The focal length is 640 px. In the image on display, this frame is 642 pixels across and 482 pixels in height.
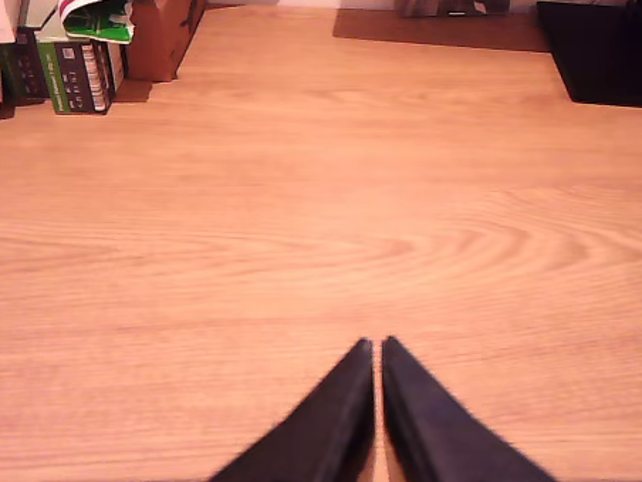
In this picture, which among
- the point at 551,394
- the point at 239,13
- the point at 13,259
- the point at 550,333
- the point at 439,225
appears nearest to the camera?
the point at 551,394

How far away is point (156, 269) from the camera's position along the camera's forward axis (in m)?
0.312

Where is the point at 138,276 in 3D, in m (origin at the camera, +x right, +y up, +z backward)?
(-0.085, -0.017, -0.309)

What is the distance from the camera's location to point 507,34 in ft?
1.777

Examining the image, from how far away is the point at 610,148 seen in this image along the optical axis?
40.5 centimetres

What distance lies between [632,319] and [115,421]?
22.8cm

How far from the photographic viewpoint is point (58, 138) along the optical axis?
15.66 inches

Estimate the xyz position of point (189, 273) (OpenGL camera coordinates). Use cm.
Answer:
(-6.2, -1.5, -31.1)

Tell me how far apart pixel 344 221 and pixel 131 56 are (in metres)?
0.212

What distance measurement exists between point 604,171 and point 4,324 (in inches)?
13.13

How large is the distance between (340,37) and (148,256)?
0.291 metres

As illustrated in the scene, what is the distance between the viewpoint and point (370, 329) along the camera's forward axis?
0.286 m

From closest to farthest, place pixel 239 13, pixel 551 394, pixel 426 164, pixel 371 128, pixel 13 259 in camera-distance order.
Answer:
pixel 551 394, pixel 13 259, pixel 426 164, pixel 371 128, pixel 239 13

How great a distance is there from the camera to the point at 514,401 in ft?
0.847

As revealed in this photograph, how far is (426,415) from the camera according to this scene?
0.314 ft

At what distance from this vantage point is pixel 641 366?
0.895ft

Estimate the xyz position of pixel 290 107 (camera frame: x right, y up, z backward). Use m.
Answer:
(-0.021, 0.091, -0.436)

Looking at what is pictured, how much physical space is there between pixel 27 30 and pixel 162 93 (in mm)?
88

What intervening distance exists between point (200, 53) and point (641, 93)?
0.330 m

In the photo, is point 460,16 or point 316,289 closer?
point 316,289

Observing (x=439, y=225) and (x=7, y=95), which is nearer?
(x=439, y=225)

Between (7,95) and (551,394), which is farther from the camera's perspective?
(7,95)

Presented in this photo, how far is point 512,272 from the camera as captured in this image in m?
0.315
